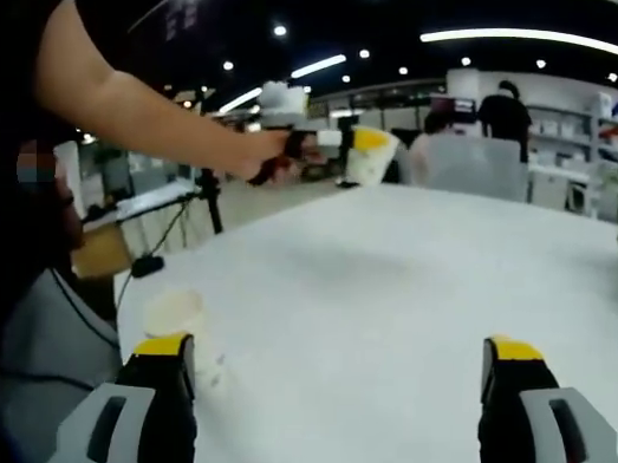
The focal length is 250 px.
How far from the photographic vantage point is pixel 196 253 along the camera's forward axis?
618 millimetres

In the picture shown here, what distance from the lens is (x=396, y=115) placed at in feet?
16.832

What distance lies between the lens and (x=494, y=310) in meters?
0.282

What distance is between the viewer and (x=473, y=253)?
450mm

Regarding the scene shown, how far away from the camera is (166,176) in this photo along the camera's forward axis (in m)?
5.608

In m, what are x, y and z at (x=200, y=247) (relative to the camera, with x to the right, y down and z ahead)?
(-0.307, 0.045, 0.659)

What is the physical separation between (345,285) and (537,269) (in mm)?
392

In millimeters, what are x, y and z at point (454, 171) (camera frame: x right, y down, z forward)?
(646, -271, 968)

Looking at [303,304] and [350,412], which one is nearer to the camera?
[350,412]

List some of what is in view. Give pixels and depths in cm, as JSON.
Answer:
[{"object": "table", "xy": [417, 285], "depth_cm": 38.4}, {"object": "cup", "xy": [368, 155], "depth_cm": 33.3}]

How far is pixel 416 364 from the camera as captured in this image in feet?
0.775

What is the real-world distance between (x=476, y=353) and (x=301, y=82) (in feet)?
21.201

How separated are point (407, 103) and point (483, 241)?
218.71 inches

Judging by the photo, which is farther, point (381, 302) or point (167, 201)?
point (167, 201)

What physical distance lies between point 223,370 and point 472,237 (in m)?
0.590

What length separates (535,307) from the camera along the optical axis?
0.254 m

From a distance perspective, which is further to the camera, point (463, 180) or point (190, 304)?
point (463, 180)

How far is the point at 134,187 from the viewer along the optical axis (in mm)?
5192
